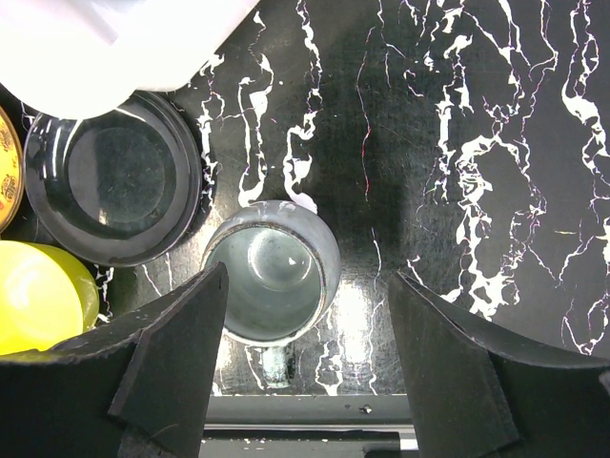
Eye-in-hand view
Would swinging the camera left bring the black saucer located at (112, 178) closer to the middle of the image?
yes
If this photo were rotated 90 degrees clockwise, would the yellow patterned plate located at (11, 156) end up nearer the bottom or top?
top
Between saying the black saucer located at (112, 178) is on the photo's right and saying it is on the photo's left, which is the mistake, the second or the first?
the first
